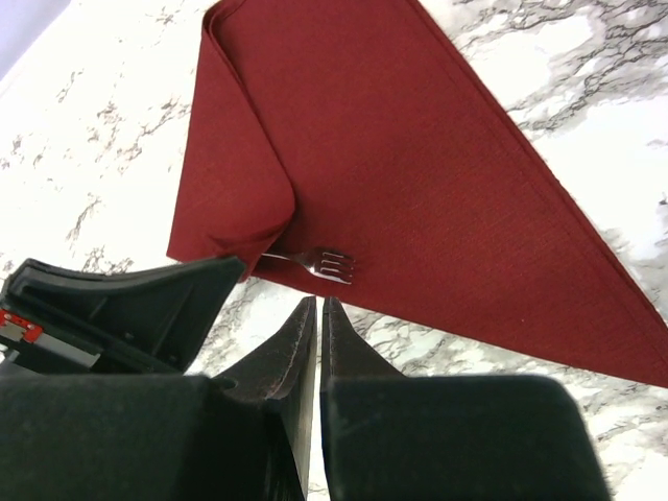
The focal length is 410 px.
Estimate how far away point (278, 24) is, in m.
0.38
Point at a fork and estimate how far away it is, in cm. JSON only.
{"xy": [326, 263], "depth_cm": 35.6}
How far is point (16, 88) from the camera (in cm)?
57.0
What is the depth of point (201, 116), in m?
0.42
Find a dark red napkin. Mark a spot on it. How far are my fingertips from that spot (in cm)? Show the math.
Where the fingertips would meet: pixel (320, 307), depth: about 14.9 cm
Dark red napkin: pixel (347, 133), depth: about 35.0 cm
Forward = object depth - fingertip depth = 35.0 - 14.9 = 20.1 cm
Right of the fingertips: about 1.5 cm
Down from the fingertips: about -12.2 cm
Distance = sqrt(forward^2 + right^2 + down^2) = sqrt(20.1^2 + 1.5^2 + (-12.2)^2) = 23.6 cm
